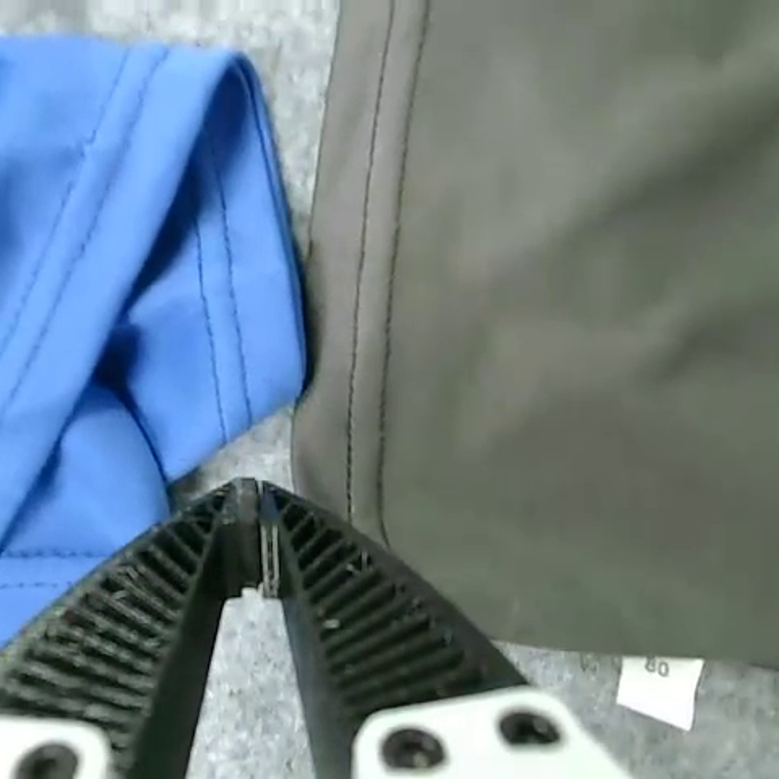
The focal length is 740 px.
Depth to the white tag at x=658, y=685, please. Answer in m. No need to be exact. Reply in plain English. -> The white tag at x=658, y=685 lies at roughly 0.16m from the camera.
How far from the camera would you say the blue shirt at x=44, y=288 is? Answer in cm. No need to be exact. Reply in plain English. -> In camera coordinates, the blue shirt at x=44, y=288 has a depth of 14cm.
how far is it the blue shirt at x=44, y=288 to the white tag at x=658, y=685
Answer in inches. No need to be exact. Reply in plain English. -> Between the blue shirt at x=44, y=288 and the white tag at x=658, y=685, the distance is 6in.
